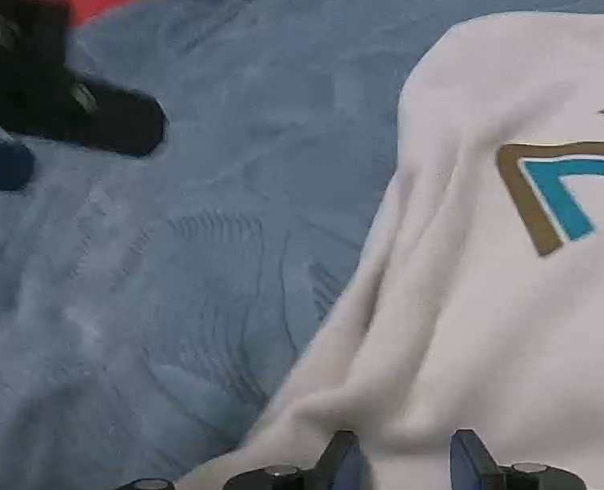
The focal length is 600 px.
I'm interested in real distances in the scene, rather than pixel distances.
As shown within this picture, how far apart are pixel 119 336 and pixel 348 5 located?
0.454 metres

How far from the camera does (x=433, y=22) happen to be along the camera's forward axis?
0.455 metres

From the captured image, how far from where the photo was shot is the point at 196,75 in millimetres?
667

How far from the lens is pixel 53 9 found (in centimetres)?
14.1

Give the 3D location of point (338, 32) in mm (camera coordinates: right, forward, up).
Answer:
(28, 547, 204)

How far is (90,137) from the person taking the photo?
0.179 meters

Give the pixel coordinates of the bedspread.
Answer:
(78, 289)

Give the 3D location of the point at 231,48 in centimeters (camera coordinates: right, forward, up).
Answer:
(-9.0, 69.3, 23.7)

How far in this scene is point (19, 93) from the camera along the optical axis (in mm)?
153

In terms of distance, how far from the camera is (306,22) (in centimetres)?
62.6

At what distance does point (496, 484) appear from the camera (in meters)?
0.092

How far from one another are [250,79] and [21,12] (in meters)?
0.427

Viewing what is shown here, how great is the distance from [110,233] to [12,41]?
0.941 feet

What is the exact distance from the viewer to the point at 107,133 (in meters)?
0.182
